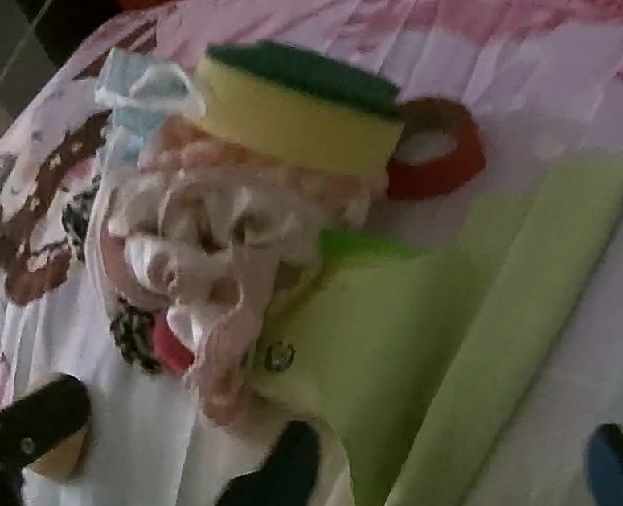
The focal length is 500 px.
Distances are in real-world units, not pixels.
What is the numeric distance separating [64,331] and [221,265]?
0.15m

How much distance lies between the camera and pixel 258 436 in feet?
0.55

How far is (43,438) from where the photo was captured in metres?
0.13

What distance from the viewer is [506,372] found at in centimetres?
14.8

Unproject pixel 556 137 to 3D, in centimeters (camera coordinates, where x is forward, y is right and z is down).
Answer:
(20.7, 11.1, -5.7)

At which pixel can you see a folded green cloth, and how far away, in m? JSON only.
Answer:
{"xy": [496, 326], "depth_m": 0.155}

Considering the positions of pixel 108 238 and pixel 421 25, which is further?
pixel 421 25

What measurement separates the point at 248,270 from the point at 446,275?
2.56 inches

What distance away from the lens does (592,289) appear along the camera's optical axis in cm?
15.6

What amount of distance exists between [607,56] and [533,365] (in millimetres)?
201

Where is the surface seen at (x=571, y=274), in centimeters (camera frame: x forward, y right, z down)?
(15.6, 9.1, 0.7)

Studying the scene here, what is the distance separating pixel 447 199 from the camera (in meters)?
0.20

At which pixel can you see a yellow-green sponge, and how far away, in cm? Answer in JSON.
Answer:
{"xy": [300, 113], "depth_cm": 16.0}

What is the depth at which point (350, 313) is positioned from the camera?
0.16 m

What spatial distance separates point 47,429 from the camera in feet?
0.45

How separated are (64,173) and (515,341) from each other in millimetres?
338

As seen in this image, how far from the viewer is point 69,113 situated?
0.40 meters

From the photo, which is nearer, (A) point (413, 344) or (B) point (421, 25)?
(A) point (413, 344)

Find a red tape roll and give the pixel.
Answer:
[440,150]
